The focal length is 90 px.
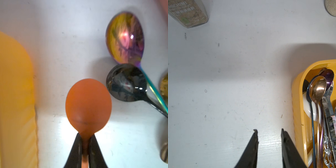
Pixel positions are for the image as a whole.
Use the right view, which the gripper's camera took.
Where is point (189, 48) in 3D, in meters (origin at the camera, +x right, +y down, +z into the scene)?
(-0.121, -0.067, 0.214)

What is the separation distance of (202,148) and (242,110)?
10.1 centimetres

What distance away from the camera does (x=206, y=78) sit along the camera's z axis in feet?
0.698

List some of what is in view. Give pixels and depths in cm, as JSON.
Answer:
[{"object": "copper spoon", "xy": [318, 90], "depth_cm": 17.1}]

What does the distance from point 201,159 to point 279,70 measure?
0.764 feet

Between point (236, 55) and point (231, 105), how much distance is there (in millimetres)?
100

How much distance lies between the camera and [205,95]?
0.212 meters

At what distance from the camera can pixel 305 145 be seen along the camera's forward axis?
14.0cm

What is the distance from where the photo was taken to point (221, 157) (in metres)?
0.210

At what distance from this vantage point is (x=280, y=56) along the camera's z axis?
0.683ft

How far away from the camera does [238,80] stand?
0.692ft

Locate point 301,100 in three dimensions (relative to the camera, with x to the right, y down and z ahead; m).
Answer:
(0.082, 0.026, 0.143)

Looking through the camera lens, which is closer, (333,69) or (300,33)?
(333,69)

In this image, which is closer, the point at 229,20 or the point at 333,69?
the point at 333,69

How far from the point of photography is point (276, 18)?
0.688 ft

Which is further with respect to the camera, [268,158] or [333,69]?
[268,158]

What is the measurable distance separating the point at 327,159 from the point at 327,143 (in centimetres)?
3.4

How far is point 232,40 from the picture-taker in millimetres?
212
